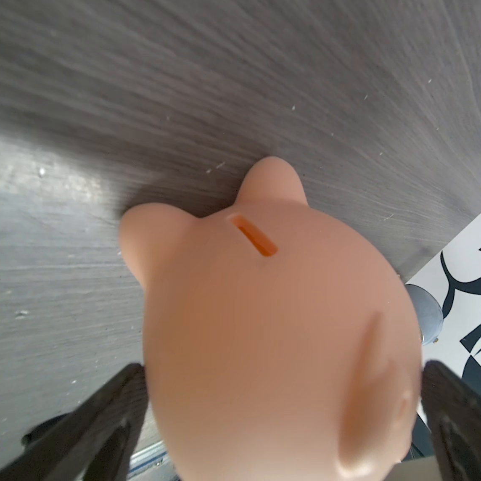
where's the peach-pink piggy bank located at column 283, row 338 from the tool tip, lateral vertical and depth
The fingertips need to go 0.001 metres to the right, 0.028 metres up and 0.009 metres back.
